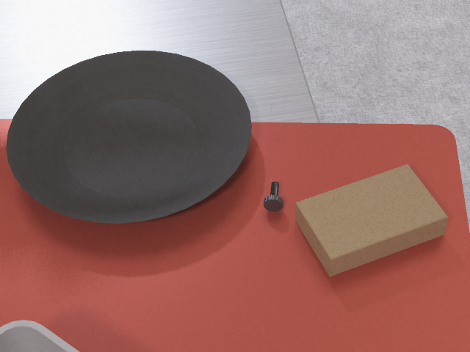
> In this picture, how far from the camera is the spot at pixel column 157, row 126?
73.7 centimeters
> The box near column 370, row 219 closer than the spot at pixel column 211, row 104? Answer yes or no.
yes
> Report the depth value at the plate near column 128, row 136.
73.0 centimeters
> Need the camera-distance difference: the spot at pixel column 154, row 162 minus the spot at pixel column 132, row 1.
-15.0 centimeters
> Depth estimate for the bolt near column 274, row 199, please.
66.7 centimeters
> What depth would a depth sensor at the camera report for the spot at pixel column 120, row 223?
64.7 centimeters
